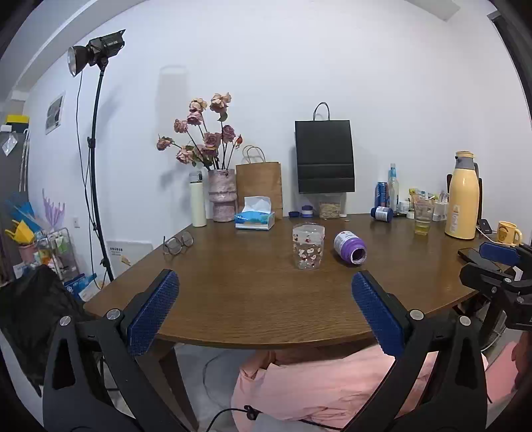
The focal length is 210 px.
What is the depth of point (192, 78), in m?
0.912
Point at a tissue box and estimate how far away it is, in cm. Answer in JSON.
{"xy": [254, 219], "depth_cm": 77.5}
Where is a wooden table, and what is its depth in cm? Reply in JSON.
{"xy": [233, 292], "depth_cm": 36.2}
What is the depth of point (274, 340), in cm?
23.6
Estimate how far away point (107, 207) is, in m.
1.068
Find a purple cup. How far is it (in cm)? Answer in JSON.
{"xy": [350, 248], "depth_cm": 42.6}
